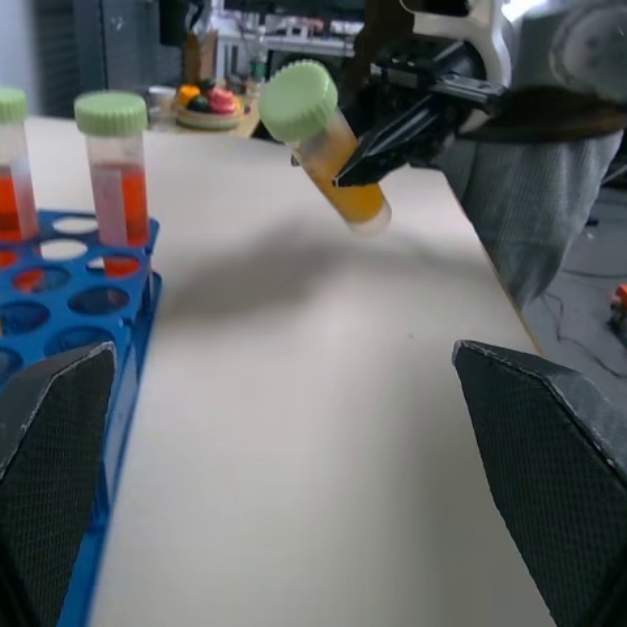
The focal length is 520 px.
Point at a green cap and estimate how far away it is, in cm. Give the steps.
Pixel: (298, 101)
Endpoints: (266, 124), (331, 78)
Apparent size = √((331 − 266)² + (124 − 78)²) = 80 px
Actual size ≈ 4.0 cm
Depth = focal length × actual size / apparent size = 520 × 4.0 / 80 = 26.0 cm
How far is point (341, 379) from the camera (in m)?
0.273
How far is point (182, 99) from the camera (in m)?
1.297
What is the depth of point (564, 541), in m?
0.068
